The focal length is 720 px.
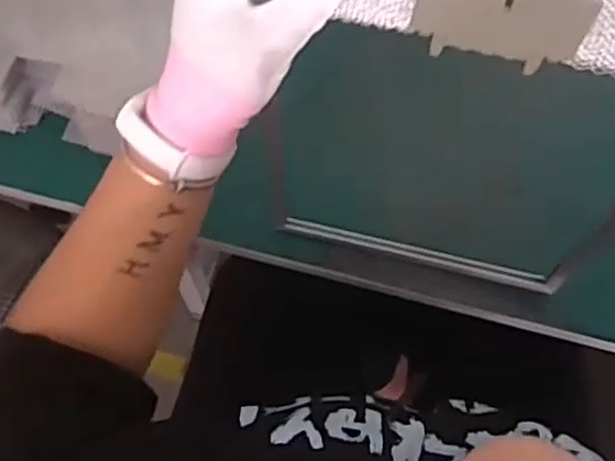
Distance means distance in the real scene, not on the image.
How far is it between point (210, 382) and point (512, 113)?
443mm

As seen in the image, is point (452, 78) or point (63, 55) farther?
point (452, 78)

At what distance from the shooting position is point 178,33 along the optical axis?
1.222 feet

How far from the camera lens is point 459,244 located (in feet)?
2.474

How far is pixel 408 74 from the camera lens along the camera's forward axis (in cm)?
74.9

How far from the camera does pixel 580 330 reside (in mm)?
633

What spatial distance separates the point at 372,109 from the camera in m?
0.761

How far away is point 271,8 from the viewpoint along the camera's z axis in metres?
0.351

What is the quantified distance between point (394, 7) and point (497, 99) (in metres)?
0.393

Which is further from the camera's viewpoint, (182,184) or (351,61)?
(351,61)

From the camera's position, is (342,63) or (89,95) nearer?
(89,95)

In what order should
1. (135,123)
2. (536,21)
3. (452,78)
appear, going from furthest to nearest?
(452,78)
(135,123)
(536,21)

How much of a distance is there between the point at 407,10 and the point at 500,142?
39.8 centimetres

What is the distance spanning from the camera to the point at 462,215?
754 mm

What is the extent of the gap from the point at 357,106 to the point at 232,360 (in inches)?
12.67

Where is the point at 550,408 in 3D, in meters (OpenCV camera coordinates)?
(0.259, 0.189, 0.760)

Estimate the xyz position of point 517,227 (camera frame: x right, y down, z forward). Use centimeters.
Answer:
(21.7, -0.3, 73.5)

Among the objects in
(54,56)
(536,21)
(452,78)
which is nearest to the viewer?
(536,21)

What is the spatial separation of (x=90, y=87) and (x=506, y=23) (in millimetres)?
410

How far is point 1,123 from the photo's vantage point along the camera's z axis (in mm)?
668

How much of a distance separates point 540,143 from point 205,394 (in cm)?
45.7

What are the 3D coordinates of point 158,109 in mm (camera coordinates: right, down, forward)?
(-81, -66, 393)

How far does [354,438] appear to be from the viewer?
0.370 metres
